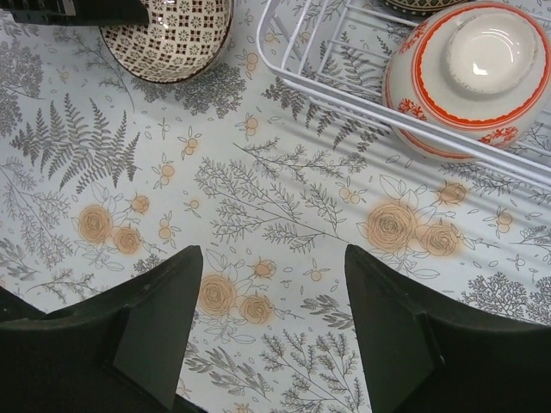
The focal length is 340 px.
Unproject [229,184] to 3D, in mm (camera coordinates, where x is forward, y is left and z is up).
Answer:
(315, 43, 24)

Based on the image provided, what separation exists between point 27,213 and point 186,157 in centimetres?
19.4

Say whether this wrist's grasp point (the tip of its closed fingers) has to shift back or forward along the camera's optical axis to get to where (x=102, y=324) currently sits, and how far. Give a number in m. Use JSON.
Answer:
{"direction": "back", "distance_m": 0.081}

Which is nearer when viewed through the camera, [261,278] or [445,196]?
[445,196]

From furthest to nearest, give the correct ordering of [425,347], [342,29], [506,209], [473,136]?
[342,29]
[506,209]
[473,136]
[425,347]

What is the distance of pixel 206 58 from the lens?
30.2cm

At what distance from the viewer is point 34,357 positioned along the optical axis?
0.163 feet

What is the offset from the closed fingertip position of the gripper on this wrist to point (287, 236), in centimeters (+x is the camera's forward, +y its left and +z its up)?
(15.5, -1.2, -0.4)

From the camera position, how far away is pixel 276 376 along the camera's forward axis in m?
0.31

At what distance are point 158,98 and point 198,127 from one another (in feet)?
0.17

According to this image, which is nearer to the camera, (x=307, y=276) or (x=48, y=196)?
(x=307, y=276)

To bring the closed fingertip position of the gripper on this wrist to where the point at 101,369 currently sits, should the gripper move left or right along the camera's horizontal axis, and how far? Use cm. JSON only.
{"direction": "left", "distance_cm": 3.4}

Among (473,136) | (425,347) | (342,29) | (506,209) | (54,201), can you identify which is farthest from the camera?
(54,201)

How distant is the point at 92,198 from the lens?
345 mm

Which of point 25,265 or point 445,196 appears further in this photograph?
point 25,265

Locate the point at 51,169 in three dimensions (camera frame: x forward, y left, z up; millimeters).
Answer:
(355, 238, 44)

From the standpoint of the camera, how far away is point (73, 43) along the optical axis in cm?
34.7

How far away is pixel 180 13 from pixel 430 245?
30.4cm

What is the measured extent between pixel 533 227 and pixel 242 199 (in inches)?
9.47

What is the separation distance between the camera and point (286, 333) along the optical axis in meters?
0.31

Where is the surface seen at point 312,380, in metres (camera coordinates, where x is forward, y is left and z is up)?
(0.301, -0.032, -0.153)

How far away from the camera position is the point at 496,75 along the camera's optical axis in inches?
7.72

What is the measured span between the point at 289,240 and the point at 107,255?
18.9cm

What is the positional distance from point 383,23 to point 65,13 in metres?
0.24

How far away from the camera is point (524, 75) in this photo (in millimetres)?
194

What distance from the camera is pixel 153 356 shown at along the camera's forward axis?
9.5 cm

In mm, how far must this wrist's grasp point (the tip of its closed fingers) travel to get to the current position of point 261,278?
167
